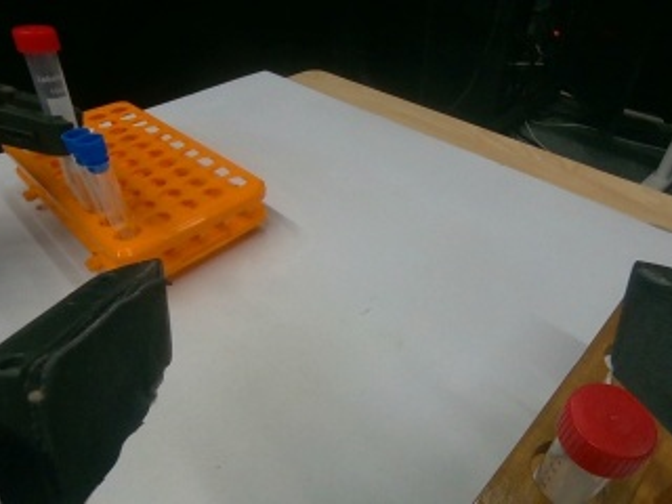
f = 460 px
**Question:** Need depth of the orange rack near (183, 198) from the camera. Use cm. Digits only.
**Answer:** 34.4

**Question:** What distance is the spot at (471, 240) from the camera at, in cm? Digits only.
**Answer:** 36.8

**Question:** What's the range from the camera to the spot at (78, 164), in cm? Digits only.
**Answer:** 27.6

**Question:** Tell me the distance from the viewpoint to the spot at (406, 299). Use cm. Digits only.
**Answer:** 32.2

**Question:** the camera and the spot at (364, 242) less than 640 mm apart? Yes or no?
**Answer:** yes

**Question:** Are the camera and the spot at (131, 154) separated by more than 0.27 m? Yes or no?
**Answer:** yes

